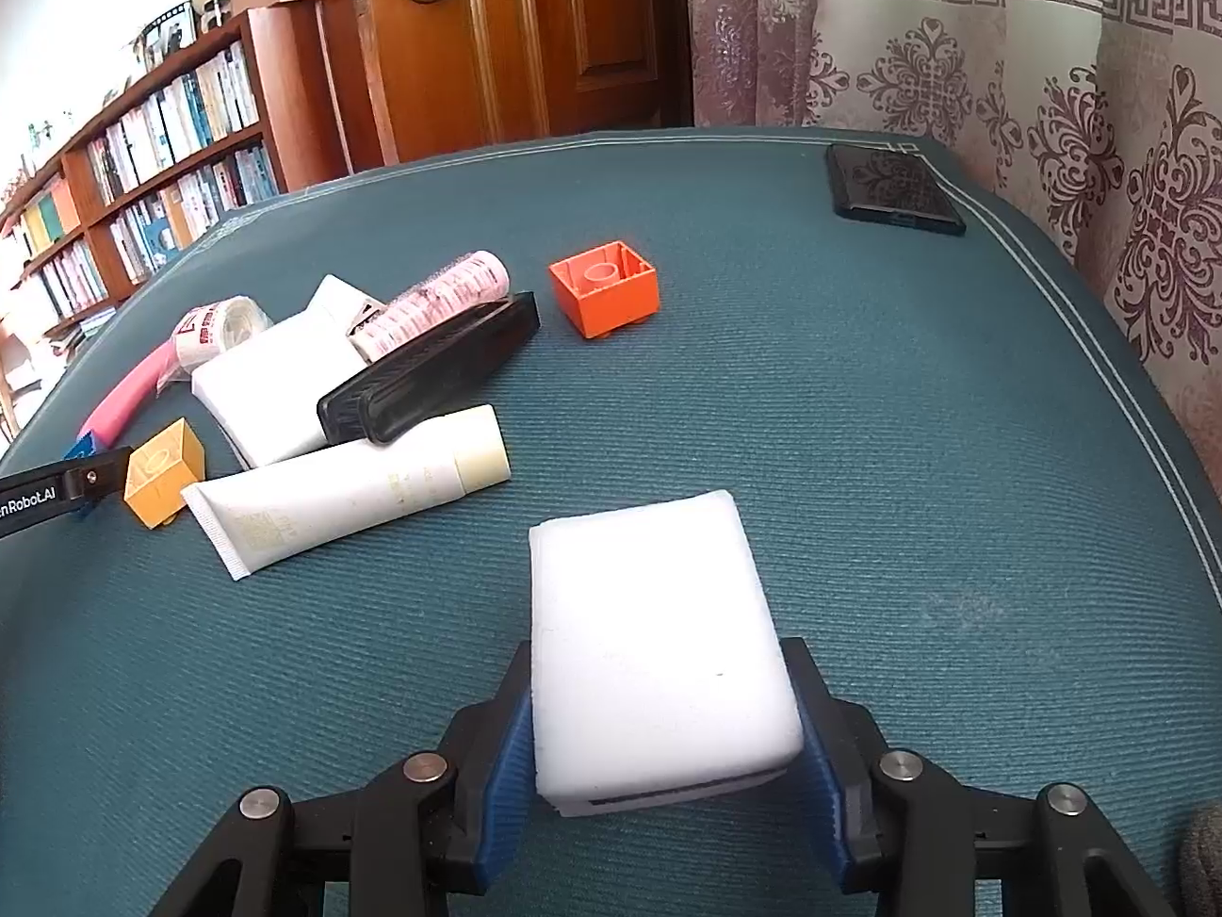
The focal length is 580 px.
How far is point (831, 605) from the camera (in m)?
0.134
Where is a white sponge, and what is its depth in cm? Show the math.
Pixel: (657, 652)
Endpoints: (531, 675), (776, 632)
Span in pixels = √((776 − 531)² + (675 − 632)²) = 249 px
Physical span ≈ 4.5 cm
Depth = focal length × physical span ÷ span in pixels = 580 × 4.5 ÷ 249 = 10.5 cm
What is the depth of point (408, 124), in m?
0.477
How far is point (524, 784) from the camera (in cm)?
8.6
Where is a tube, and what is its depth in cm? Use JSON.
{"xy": [355, 492], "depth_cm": 14.7}
